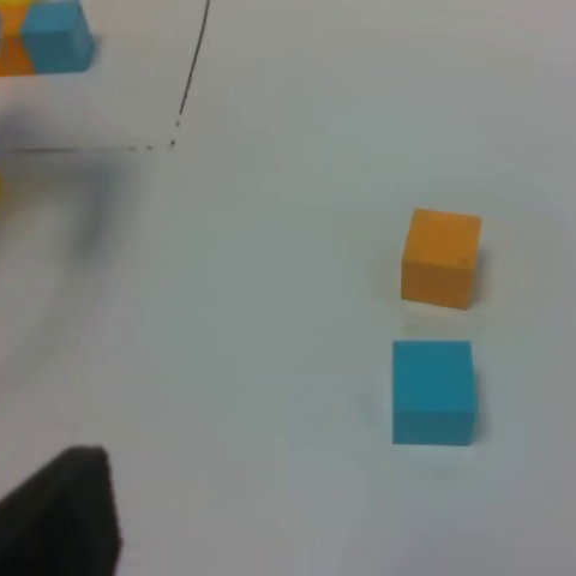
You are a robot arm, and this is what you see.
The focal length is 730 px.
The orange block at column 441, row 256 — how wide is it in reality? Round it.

~0.04m

